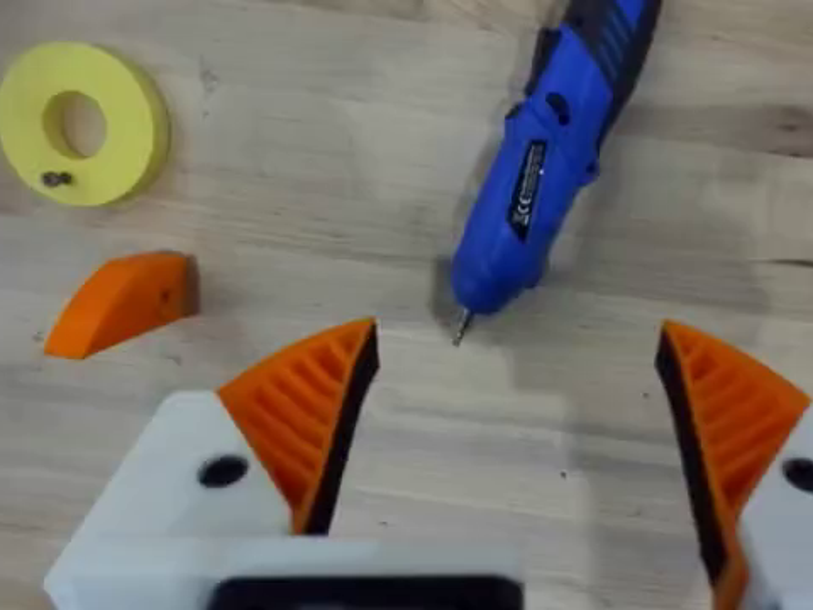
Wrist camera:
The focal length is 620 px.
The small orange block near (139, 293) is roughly 4.0 cm across.
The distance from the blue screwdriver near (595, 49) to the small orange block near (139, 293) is 26.5 cm.
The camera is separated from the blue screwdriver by 30.6 cm.
